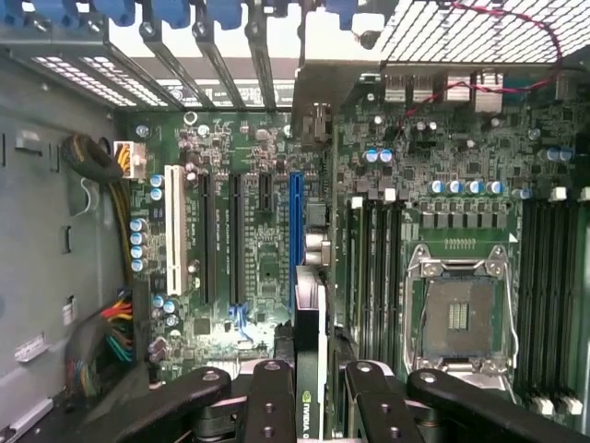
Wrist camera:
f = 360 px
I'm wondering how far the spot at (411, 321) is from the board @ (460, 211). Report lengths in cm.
8.5 centimetres.
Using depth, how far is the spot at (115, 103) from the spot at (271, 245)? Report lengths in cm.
13.5 centimetres.
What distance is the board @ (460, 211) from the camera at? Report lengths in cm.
25.3 centimetres.
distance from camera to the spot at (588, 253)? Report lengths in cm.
25.5 centimetres.
